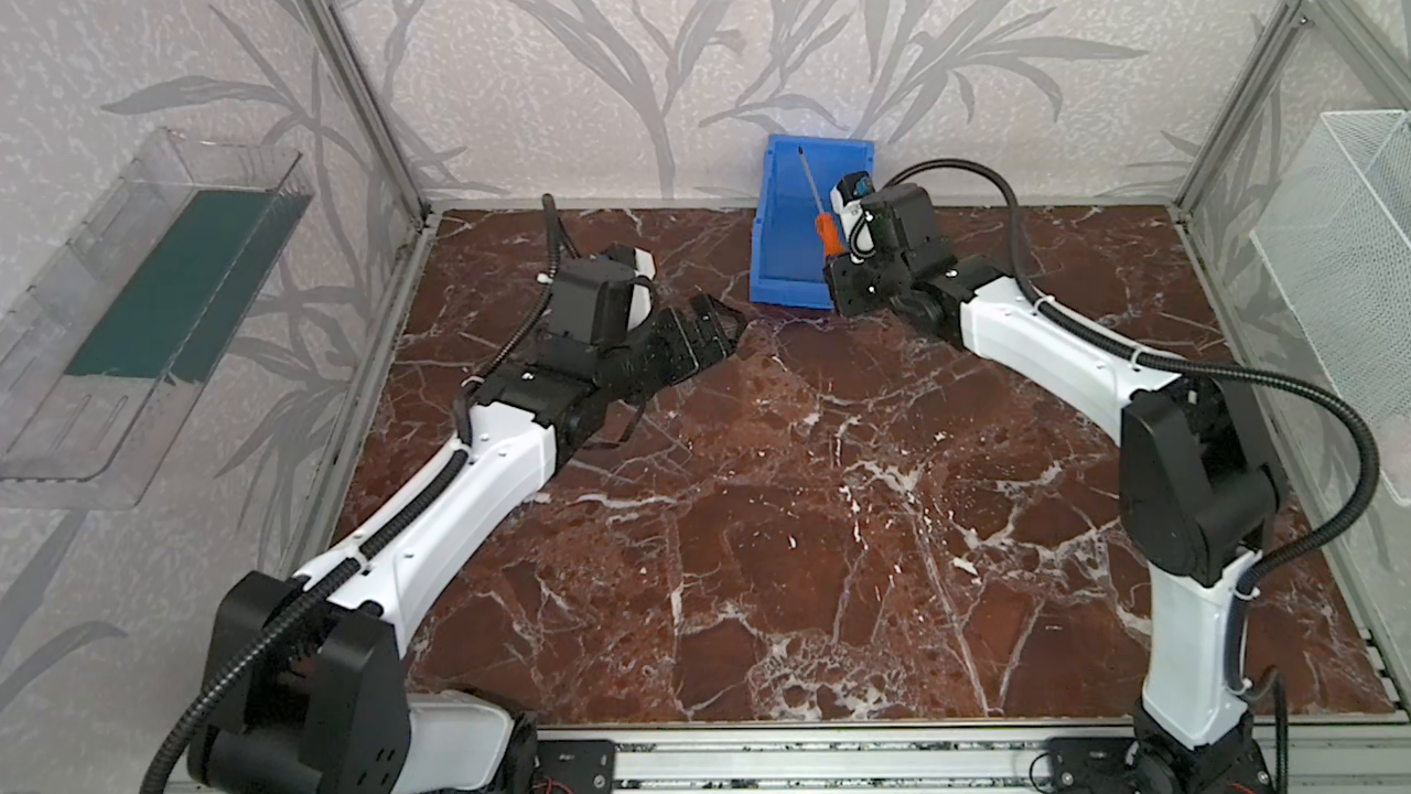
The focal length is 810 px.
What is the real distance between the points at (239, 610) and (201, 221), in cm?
49.2
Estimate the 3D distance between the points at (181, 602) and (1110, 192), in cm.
129.7
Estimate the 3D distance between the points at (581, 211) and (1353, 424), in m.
1.007
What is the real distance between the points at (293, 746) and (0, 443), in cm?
39.0
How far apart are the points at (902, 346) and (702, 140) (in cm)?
41.8
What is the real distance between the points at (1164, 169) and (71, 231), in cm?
131.7
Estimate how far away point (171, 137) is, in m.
0.767
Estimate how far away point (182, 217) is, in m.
0.774
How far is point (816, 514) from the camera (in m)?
0.926
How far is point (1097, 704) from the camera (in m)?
0.809
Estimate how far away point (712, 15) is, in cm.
103.4
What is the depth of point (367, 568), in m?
0.454
